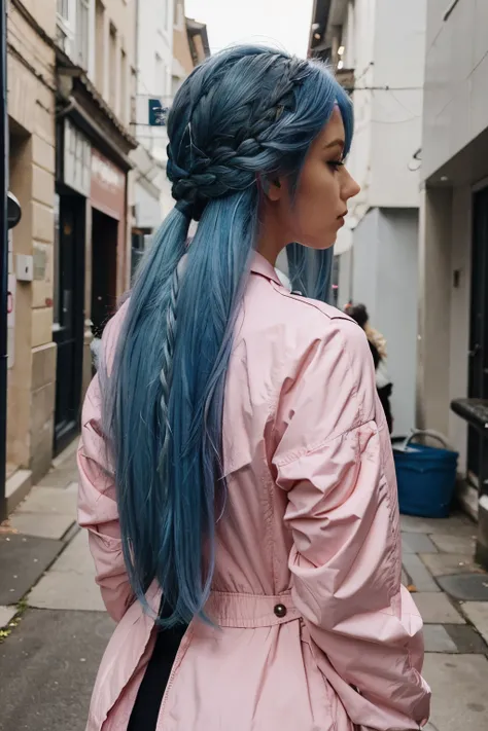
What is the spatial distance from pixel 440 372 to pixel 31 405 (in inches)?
159

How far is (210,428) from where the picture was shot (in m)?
1.09

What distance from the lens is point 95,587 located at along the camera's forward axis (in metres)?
4.57

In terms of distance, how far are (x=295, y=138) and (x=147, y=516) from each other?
2.07 ft

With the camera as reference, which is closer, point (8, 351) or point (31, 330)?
point (8, 351)

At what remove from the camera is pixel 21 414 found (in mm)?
6703

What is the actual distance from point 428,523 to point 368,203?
17.5 ft

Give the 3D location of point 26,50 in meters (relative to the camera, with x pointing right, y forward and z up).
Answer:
(-1.88, 6.45, 2.73)

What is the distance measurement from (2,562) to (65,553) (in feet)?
1.48

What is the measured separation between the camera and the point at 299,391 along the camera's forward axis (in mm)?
1022

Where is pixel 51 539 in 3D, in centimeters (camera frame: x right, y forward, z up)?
(-139, 541, -126)

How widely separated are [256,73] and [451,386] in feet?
22.3

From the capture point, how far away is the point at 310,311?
1080 millimetres

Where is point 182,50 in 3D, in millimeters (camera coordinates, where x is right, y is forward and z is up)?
(-1783, 21688, 9168)

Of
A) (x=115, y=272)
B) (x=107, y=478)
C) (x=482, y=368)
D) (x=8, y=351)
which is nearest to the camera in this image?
(x=107, y=478)

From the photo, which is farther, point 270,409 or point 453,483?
point 453,483

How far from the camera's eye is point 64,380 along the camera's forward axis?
30.5ft

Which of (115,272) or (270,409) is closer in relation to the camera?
(270,409)

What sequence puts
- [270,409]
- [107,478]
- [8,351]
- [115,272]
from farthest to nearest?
[115,272] > [8,351] > [107,478] > [270,409]

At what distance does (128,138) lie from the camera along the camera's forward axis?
12156mm

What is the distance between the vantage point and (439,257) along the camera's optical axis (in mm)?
7691

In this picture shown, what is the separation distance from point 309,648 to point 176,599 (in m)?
0.23

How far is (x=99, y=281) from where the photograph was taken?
12.7 m
